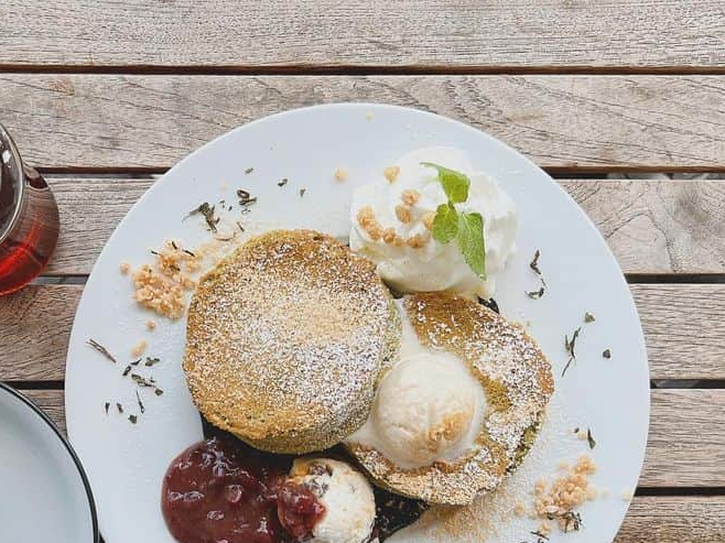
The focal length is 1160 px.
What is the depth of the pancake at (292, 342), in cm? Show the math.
Edge pixels: (290, 229), (290, 454)
Real size ≈ 10.2 cm
Size in the image = 454 - 229 = 225 px
Depth = focal length × real size / size in the image = 1160 × 10.2 / 225 = 52.6 cm
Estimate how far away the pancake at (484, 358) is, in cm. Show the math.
Edge pixels: (484, 304), (408, 498)
Real size ≈ 9.5 cm
Size in the image = √((484 - 408)² + (498 - 304)²) = 208 px
Depth = focal length × real size / size in the image = 1160 × 9.5 / 208 = 53.0 cm
